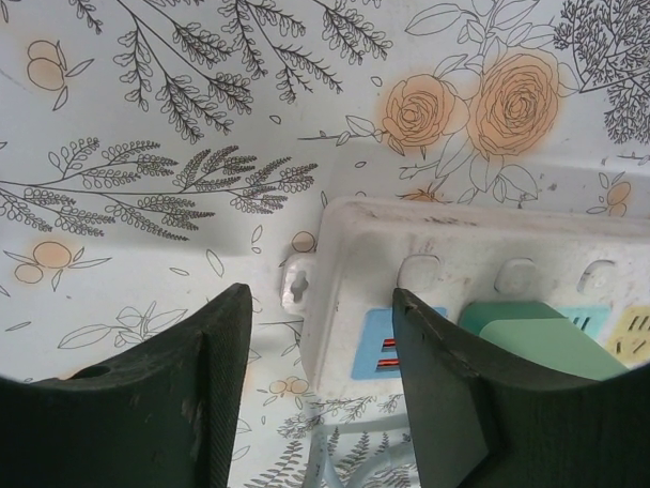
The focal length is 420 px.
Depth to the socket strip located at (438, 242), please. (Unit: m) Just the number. 0.146
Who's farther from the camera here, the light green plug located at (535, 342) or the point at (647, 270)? point at (647, 270)
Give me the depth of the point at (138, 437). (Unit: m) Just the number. 0.060
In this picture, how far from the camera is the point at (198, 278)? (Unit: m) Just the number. 0.162
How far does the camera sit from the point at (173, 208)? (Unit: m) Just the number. 0.148
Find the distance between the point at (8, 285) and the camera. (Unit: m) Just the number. 0.144
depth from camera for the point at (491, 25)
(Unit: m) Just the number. 0.148
